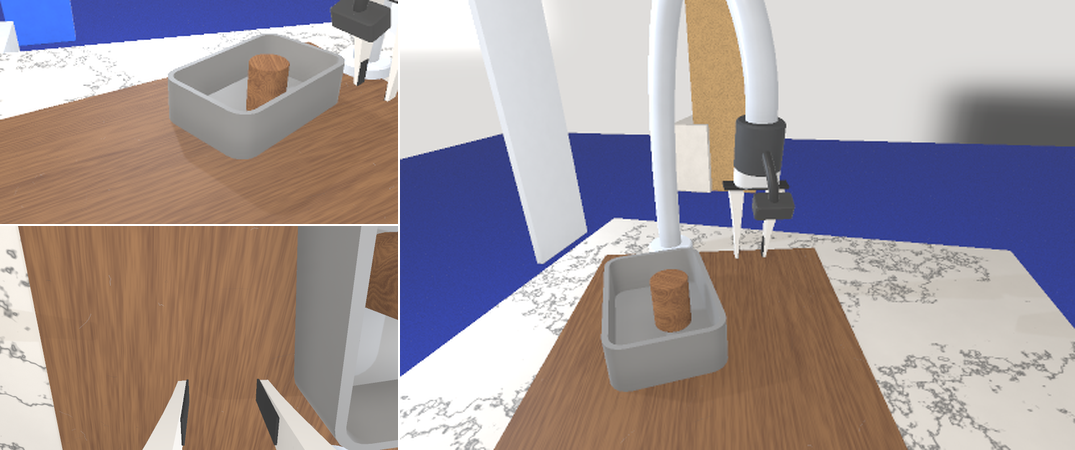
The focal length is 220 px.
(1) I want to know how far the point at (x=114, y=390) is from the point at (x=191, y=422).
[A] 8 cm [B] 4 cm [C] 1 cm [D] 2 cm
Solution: A
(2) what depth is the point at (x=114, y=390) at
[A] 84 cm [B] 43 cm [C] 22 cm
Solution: C
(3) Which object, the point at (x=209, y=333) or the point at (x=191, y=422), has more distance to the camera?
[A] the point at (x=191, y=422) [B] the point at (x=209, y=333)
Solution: A
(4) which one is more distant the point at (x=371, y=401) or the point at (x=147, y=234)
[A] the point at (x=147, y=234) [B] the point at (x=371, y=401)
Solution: B
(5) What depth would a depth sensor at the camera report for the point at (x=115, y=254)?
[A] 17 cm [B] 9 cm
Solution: A
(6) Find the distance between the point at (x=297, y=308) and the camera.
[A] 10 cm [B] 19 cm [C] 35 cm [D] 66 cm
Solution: B
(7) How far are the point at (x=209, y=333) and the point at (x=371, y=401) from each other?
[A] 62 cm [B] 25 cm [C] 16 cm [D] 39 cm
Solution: C
